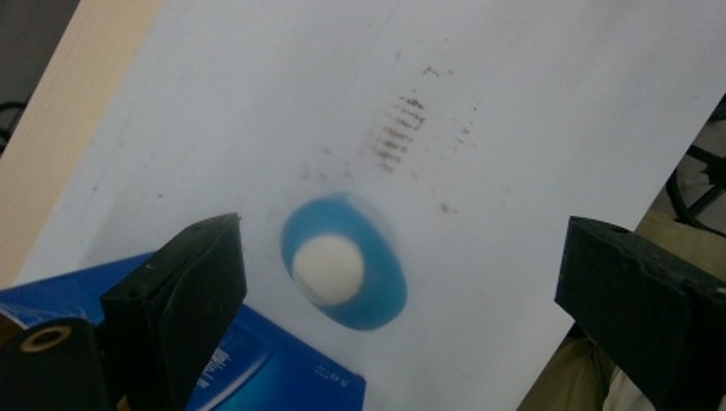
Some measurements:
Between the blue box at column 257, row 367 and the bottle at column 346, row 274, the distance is 17 centimetres.
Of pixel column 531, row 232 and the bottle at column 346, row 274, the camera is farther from pixel column 531, row 232.
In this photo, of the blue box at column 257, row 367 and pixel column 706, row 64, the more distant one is pixel column 706, row 64.
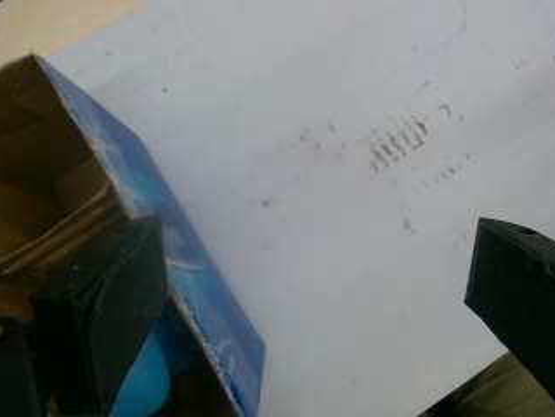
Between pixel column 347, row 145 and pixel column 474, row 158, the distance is 13 centimetres.
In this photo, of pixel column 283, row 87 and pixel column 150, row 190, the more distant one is pixel column 283, row 87.
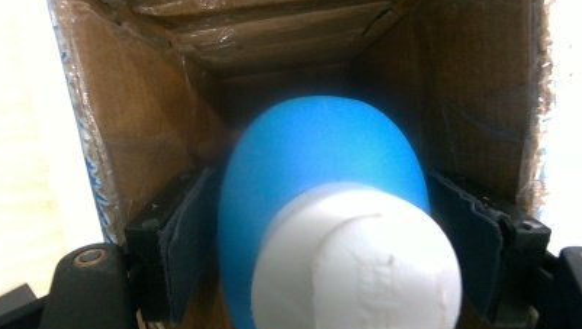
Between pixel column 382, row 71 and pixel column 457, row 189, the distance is 9 centimetres.
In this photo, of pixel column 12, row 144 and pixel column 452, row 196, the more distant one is pixel column 12, row 144.
